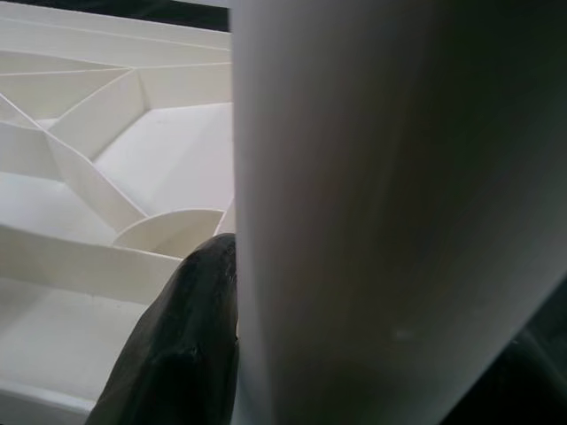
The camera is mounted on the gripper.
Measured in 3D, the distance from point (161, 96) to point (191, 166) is 0.093 m.
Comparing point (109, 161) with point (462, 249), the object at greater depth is point (109, 161).
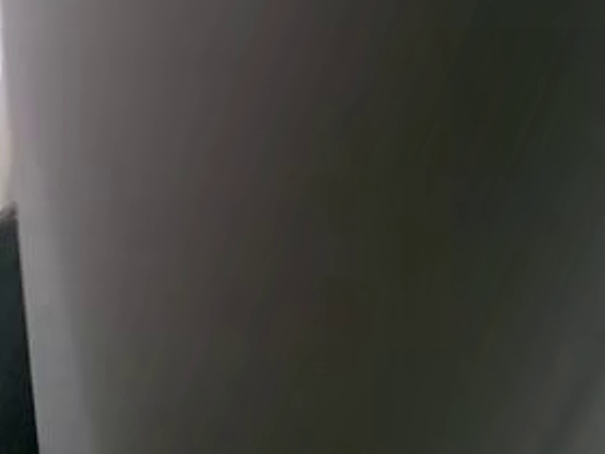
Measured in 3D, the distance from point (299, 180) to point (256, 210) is 0.004 m.
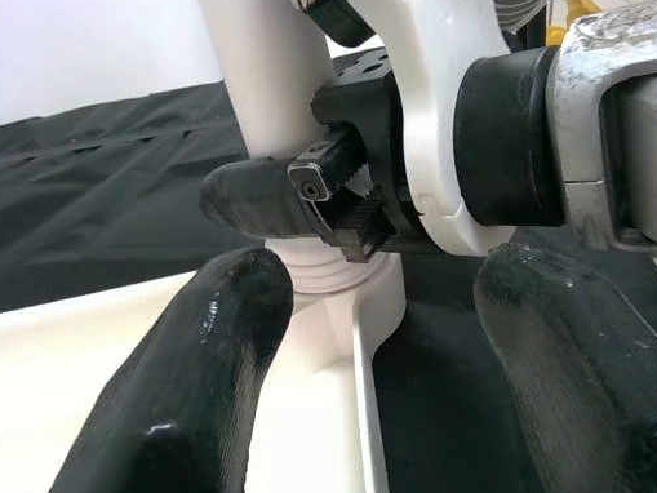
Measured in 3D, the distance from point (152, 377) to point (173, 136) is 0.414 m.
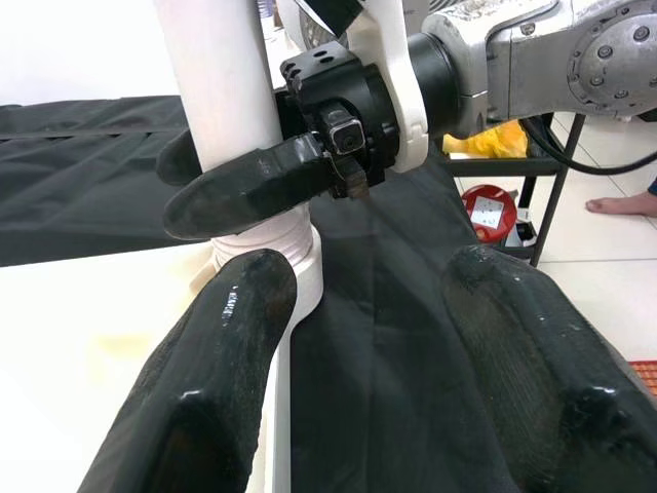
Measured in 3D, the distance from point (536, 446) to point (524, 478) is 0.008 m.
